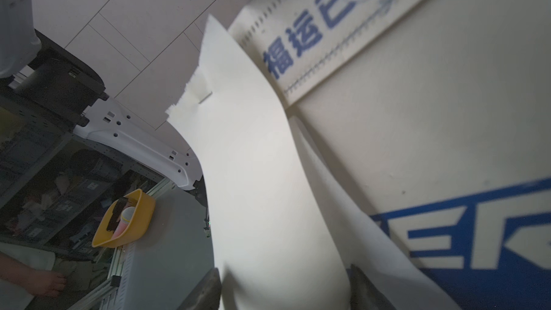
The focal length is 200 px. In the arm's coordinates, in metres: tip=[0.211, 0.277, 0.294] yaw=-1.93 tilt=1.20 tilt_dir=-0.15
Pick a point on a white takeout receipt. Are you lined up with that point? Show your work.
White takeout receipt: at (253, 172)
Going straight down, the gripper lands at: (284, 276)
Offset right in the picture ≈ 0.007 m (as if seen from straight overhead; perspective puts the point's pixel left of the landing spot)
Offset up in the picture ≈ 0.028 m
Picture right, in the arm's axes = (cos(yaw), sin(yaw)) = (cos(-1.93), sin(-1.93)) = (-0.352, -0.936)
Picture up, in the arm's axes = (-sin(yaw), cos(yaw)) = (0.936, -0.352)
Move = offset right · picture right + offset up · picture up = 0.007 · (-0.352, -0.936) + 0.028 · (0.936, -0.352) = (0.024, -0.016) m
New position = tip + move = (0.211, 0.277) + (0.024, -0.016) = (0.235, 0.261) m
Distance to move = √(0.024² + (-0.016)²) = 0.029 m
Lined up (within 0.02 m)? 0.029 ≥ 0.02, so no
